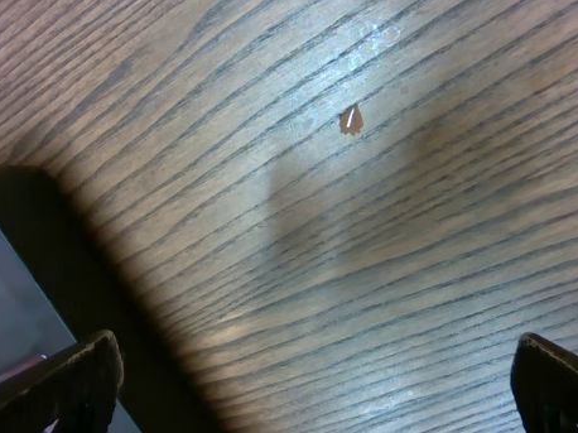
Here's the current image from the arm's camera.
Prompt: Along the viewing direction, how far away is the small crumb at pixel (350, 120) (centimetres)?
Response: Around 15.8 cm.

Prompt: How far is the small crumb at pixel (350, 120) laterally from where the fingertips are (centimetres)?
Response: 1.3 cm right.

Prompt: If I want the jaws centered on the small crumb at pixel (350, 120) vertically in the wrist view, how far up or down do I go (centimetres)?
Response: 3.5 cm up.

